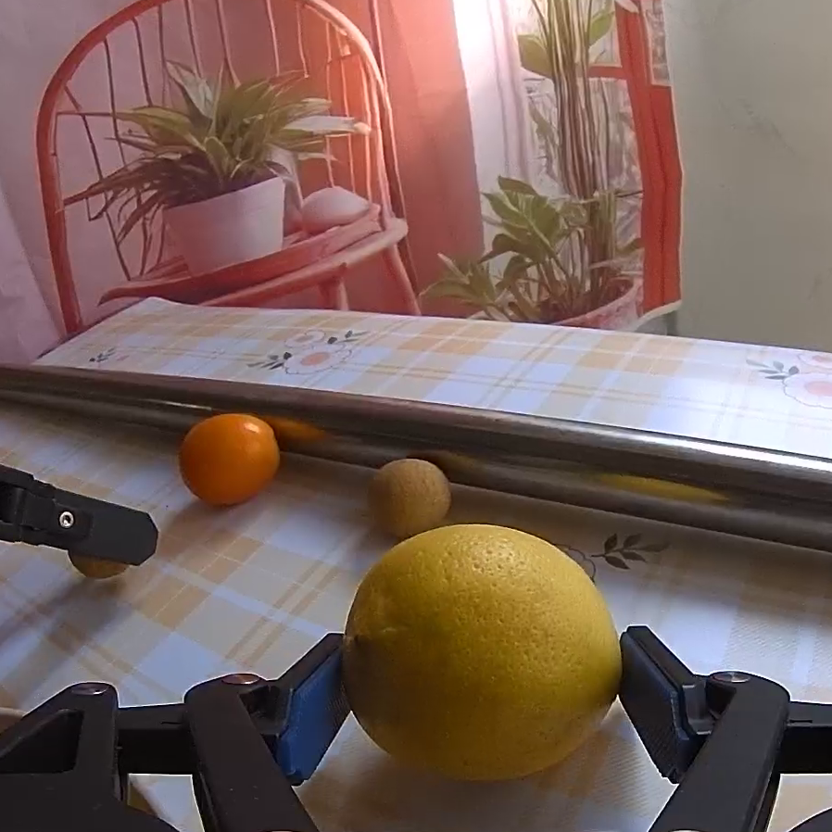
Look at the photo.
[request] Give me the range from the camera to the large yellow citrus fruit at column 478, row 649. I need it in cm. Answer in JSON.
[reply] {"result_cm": 11}
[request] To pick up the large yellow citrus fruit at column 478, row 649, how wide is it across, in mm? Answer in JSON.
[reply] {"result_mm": 49}
